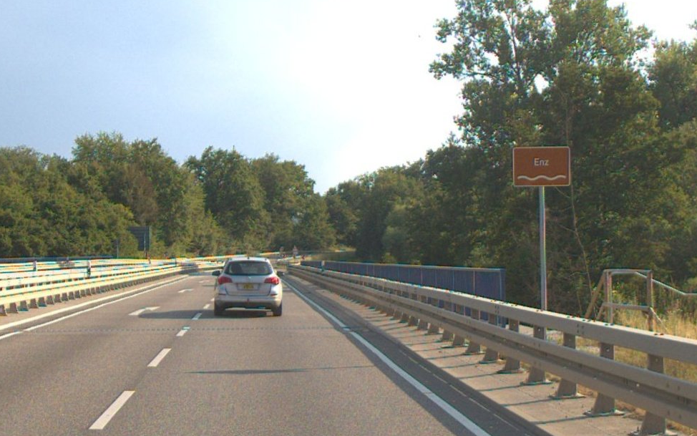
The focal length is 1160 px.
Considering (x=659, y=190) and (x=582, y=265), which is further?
(x=659, y=190)

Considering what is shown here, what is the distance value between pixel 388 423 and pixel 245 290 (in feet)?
59.2

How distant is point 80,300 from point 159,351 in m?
18.9

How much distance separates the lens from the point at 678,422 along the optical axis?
32.8 feet

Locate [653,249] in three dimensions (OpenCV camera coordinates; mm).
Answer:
(15539, 1553, 59964)

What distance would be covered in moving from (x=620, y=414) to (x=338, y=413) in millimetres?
2678

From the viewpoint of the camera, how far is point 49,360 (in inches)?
644

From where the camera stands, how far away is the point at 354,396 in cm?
1254

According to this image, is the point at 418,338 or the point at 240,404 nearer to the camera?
the point at 240,404

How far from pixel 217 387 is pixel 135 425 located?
3095mm

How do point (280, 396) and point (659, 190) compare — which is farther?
point (659, 190)

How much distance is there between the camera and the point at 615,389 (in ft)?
32.7

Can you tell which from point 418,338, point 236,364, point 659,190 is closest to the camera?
point 236,364

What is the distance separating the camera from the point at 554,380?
13542 mm

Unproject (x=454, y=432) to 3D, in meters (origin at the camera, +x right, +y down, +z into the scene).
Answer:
(0.93, 1.79, 10.12)

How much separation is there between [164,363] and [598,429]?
7874 mm

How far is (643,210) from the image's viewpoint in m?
63.5

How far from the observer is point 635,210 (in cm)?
6486

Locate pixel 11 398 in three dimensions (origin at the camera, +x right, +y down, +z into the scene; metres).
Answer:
(-3.53, 1.80, 11.91)

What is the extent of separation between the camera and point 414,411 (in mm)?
11616

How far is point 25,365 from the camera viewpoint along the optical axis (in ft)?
51.3

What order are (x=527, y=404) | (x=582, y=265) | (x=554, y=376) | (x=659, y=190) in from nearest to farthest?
(x=527, y=404), (x=554, y=376), (x=582, y=265), (x=659, y=190)

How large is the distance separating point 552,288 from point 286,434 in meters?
49.2
